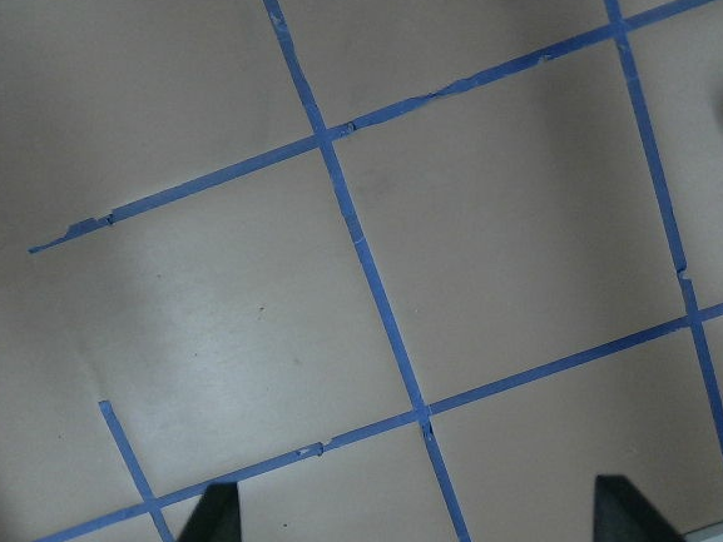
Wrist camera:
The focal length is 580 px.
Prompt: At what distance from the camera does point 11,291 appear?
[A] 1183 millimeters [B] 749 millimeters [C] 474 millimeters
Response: C

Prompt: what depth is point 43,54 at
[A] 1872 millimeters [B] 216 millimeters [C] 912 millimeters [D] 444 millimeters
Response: D

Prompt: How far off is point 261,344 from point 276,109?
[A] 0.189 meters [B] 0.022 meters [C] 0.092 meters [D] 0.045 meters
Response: A

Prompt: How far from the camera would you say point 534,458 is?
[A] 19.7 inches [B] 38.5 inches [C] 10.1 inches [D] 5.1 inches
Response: A

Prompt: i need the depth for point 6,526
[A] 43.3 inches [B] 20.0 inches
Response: B

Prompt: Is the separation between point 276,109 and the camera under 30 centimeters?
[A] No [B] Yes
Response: A

